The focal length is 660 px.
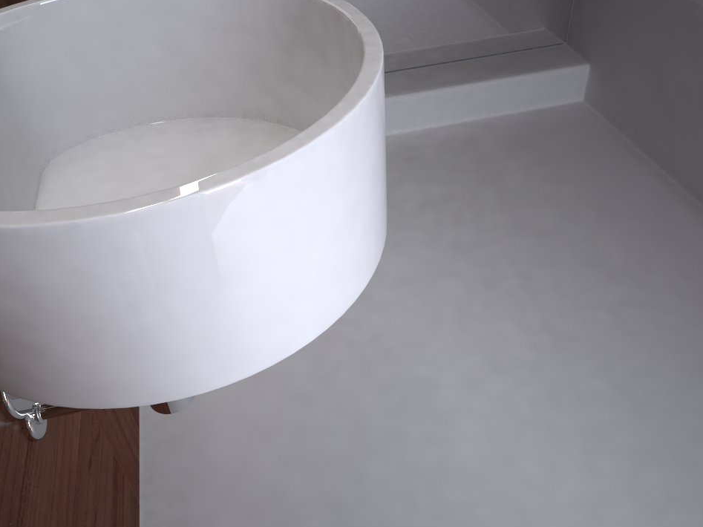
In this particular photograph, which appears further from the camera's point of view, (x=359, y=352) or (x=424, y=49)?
(x=424, y=49)

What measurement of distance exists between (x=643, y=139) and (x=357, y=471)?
132 cm

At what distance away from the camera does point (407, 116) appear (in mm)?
2063

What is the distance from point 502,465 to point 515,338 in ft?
1.04

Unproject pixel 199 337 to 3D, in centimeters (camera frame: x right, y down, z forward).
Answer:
(-10, 5, 44)

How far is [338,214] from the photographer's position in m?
0.46

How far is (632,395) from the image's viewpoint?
51.1 inches

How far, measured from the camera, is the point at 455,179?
74.2 inches

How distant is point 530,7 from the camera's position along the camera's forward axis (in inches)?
82.7

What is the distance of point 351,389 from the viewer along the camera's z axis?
1.34 metres

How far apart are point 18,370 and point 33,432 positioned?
0.31 m

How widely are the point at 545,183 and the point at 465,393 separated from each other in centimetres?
78

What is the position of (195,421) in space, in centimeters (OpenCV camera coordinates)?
(-31, 31, 130)

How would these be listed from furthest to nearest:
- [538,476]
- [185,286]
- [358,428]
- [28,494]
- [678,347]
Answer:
1. [678,347]
2. [358,428]
3. [538,476]
4. [28,494]
5. [185,286]

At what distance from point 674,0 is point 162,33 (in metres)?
1.48

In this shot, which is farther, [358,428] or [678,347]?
[678,347]

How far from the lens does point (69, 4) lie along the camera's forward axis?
645 mm

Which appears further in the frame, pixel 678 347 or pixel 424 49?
pixel 424 49

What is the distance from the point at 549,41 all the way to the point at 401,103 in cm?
59

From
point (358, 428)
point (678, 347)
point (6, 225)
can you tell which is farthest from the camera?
point (678, 347)

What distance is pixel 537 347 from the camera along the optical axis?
140cm

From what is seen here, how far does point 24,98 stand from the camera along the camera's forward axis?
65 cm

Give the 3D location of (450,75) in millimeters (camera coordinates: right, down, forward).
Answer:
(316, -599, 2096)
